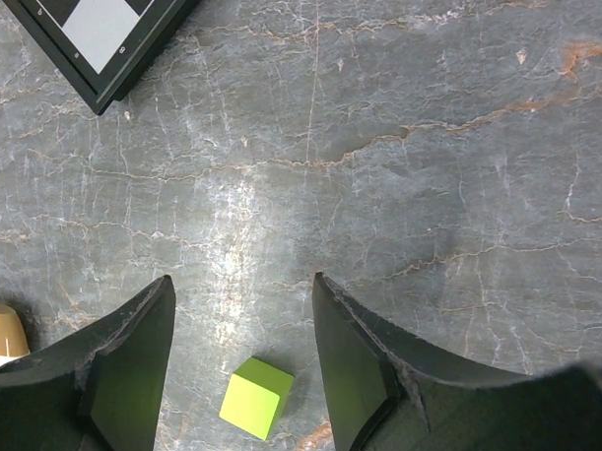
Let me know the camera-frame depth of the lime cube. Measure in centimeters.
19.6 centimetres

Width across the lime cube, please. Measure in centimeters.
2.7 centimetres

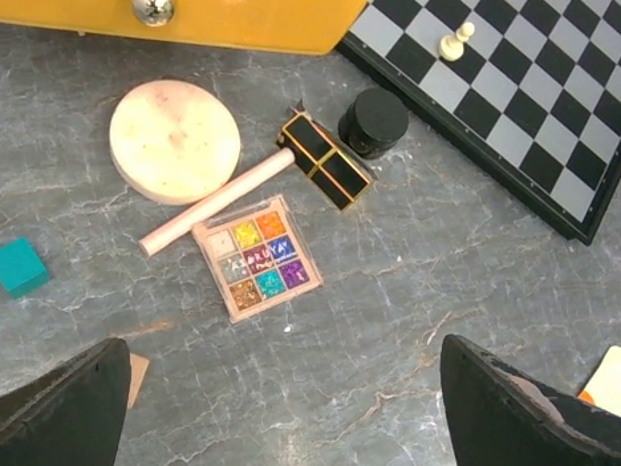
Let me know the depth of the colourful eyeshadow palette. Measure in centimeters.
39.4 centimetres

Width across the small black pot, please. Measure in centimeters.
4.4 centimetres

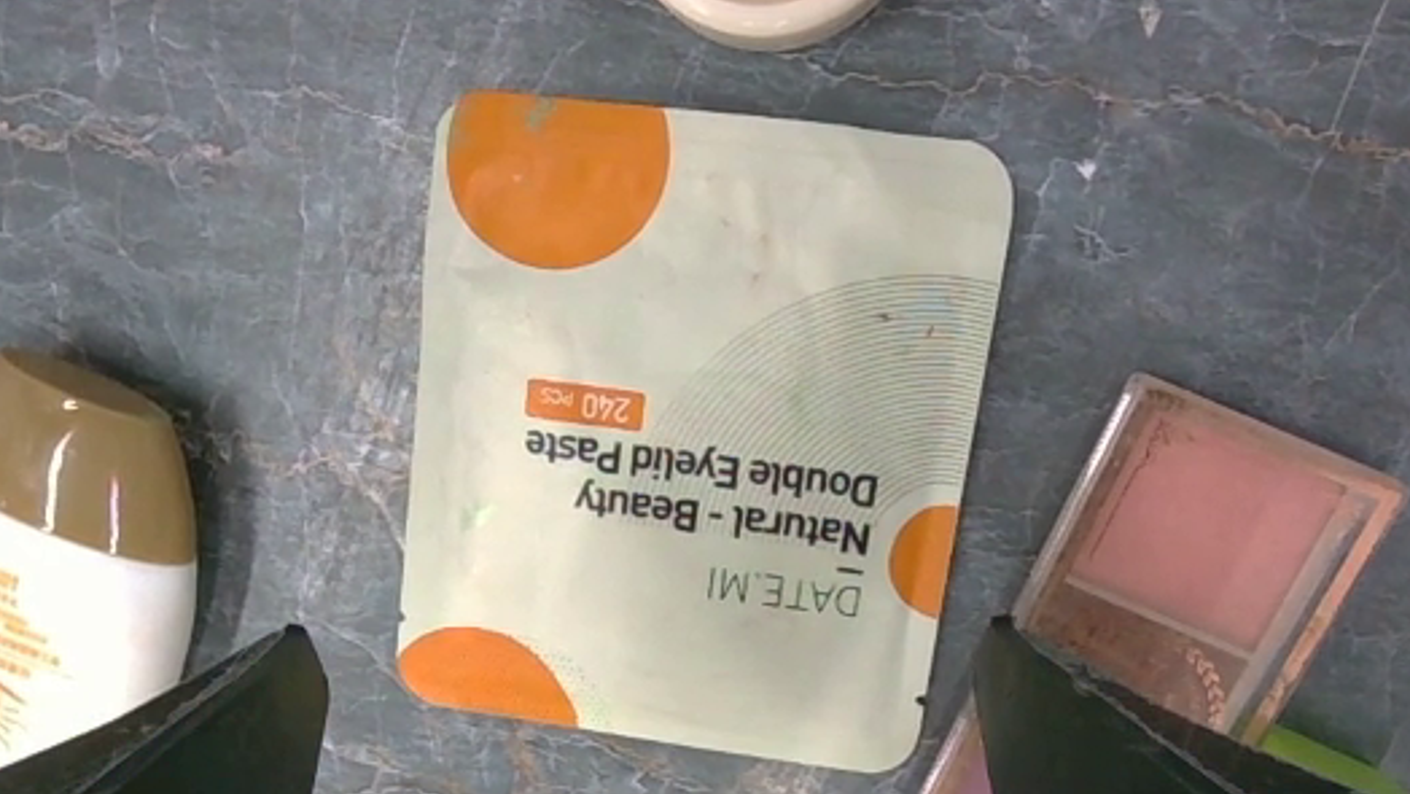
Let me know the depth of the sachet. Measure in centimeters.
20.4 centimetres

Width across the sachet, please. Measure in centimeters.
9.8 centimetres

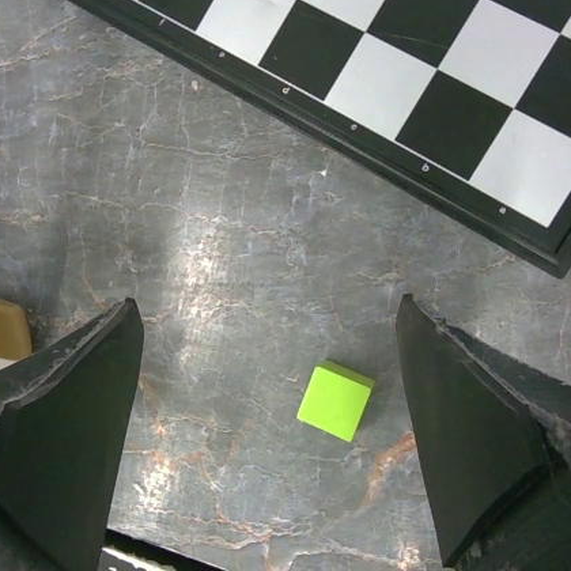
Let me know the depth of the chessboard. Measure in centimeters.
25.1 centimetres

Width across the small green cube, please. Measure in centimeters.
2.6 centimetres

